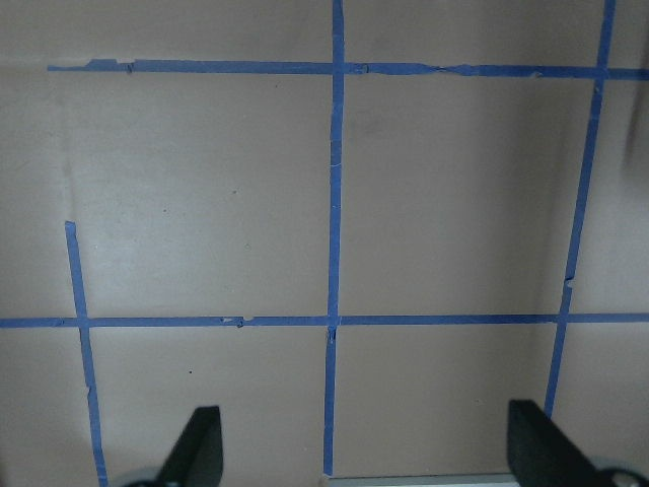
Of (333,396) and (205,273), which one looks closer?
(205,273)

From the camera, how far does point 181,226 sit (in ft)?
1.452

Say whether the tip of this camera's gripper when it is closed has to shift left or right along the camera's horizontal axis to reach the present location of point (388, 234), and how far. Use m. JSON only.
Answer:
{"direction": "right", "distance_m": 0.048}

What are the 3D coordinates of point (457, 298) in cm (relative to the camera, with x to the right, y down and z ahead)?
(13.2, 5.5, 47.4)

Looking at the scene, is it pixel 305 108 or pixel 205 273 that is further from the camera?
pixel 205 273

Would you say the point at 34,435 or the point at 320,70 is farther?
the point at 34,435

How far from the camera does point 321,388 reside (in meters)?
0.494

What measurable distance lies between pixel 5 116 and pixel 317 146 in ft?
0.900

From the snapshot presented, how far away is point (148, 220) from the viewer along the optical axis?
1.442ft

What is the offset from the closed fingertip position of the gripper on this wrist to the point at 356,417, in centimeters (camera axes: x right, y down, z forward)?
(2.0, 12.8, 34.5)

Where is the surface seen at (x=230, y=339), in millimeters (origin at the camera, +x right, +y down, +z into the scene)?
(-96, 96, 474)

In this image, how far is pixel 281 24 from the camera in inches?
15.80

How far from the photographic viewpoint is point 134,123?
417 mm

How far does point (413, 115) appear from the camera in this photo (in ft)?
1.396

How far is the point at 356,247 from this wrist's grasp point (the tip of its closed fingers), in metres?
0.301

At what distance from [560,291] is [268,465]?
1.179 feet

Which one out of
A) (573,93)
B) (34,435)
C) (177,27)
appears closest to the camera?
(177,27)

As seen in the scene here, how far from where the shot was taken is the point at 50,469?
50.5cm

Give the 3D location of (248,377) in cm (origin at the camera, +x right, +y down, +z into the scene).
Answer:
(-8.0, 13.9, 48.7)

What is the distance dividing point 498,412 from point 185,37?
0.484m

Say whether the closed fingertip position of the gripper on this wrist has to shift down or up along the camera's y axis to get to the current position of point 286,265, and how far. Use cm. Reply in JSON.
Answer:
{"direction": "up", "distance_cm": 3.7}

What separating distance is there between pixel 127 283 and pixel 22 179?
0.131 metres

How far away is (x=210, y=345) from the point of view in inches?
18.71

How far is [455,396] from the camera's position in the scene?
0.503 metres

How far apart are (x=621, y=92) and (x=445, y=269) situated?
0.740 feet

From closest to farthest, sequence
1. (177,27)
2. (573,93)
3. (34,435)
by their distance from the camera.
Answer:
(177,27) → (573,93) → (34,435)

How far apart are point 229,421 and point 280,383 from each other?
71 millimetres
